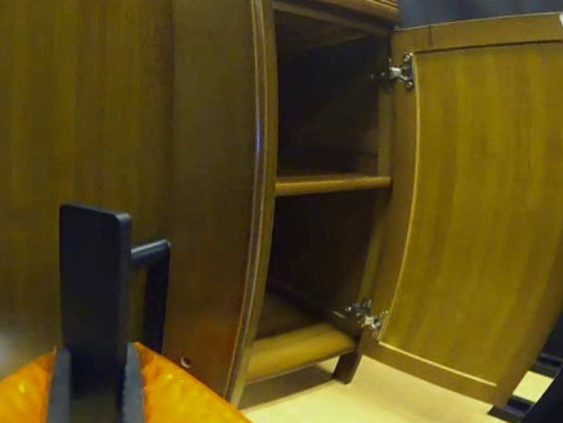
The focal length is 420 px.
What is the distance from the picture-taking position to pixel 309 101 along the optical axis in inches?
26.39

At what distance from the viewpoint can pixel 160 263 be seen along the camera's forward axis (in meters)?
0.160

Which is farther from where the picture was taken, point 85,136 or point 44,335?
point 44,335

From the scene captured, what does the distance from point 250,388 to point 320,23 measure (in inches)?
24.04

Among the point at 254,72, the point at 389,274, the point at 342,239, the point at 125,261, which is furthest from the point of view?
the point at 342,239

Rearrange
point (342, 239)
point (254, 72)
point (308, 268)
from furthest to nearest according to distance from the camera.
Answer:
point (308, 268), point (342, 239), point (254, 72)

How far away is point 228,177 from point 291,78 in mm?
607

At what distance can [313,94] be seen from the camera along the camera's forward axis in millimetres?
662

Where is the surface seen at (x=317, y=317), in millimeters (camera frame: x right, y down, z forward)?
(78, 212, 732)

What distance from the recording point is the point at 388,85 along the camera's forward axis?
0.532 m

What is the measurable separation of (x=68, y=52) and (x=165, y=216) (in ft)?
0.367

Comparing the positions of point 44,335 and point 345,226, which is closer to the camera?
point 44,335

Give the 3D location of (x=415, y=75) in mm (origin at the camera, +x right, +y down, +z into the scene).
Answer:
(188, -179, 490)

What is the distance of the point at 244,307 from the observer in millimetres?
149

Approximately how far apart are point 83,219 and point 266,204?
63 mm

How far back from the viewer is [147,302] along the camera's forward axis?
0.162 meters

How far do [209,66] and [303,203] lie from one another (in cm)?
61.2

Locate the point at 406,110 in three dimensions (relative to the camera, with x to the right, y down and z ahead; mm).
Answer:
(174, -136, 514)

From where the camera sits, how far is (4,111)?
204 millimetres

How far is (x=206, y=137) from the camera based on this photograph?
0.480 feet

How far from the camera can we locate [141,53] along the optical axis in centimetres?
15.6

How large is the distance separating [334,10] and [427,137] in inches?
7.98

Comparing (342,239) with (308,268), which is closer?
(342,239)
